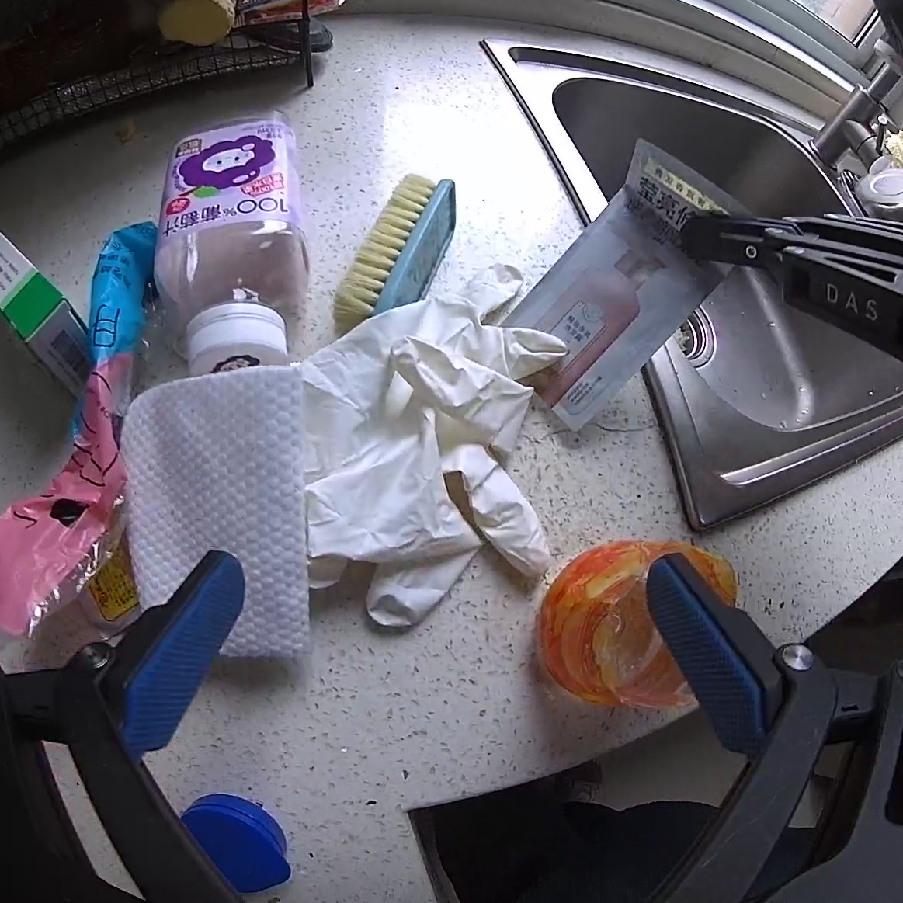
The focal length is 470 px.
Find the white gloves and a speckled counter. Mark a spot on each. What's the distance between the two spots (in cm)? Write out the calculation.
White gloves: pixel (411, 422), depth ≈ 17.2 cm
Speckled counter: pixel (434, 708), depth ≈ 15.9 cm
Difference in the image plane ≈ 11.3 cm
Depth difference = 17.2 - 15.9 = 1.3 cm
Distance = √(difference in the image plane² + depth difference²) = √(11.3² + 1.3²) = 11.4 cm
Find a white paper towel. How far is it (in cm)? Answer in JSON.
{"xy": [217, 500], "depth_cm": 14.0}
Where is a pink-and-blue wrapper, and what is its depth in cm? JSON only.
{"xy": [70, 500], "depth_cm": 12.6}
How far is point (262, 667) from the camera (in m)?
0.156
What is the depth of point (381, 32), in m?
0.310
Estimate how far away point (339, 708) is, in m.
0.154
